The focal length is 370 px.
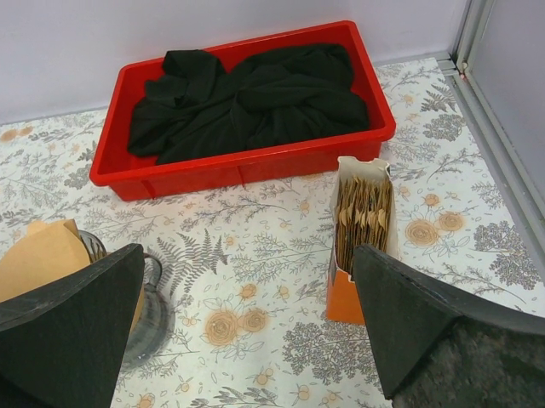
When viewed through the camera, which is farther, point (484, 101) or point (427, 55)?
point (427, 55)

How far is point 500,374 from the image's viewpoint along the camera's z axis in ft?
0.21

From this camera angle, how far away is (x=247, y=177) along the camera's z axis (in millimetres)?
552

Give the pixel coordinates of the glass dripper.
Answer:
(151, 293)

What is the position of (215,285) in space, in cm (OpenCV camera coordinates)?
(-7.6, 10.7, 47.9)

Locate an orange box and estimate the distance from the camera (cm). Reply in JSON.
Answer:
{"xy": [346, 301], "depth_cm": 38.6}

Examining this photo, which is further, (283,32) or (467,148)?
(283,32)

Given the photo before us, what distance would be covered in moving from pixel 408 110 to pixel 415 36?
179 millimetres

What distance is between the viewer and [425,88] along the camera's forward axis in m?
0.64

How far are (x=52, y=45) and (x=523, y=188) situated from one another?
804mm

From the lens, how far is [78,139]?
697mm

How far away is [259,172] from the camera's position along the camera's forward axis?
1.792 feet

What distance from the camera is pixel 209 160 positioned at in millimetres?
502

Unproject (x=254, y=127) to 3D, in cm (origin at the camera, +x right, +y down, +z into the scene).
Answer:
(-2.9, -11.4, 55.2)

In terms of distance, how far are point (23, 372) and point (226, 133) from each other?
1.725 ft

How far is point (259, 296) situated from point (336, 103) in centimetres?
29.7

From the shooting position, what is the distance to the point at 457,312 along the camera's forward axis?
80mm

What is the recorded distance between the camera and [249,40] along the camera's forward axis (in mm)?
669

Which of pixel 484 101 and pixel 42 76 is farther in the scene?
pixel 42 76
